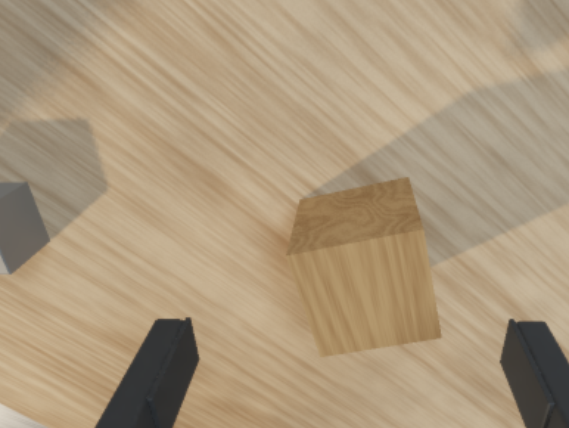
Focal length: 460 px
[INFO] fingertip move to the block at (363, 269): right: 0.5 cm, up: 0.6 cm, forward: 3.1 cm
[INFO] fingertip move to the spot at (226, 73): left: 4.9 cm, up: 6.4 cm, forward: 8.1 cm
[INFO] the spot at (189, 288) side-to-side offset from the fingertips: left: 8.0 cm
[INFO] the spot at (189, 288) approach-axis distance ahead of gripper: 8.1 cm
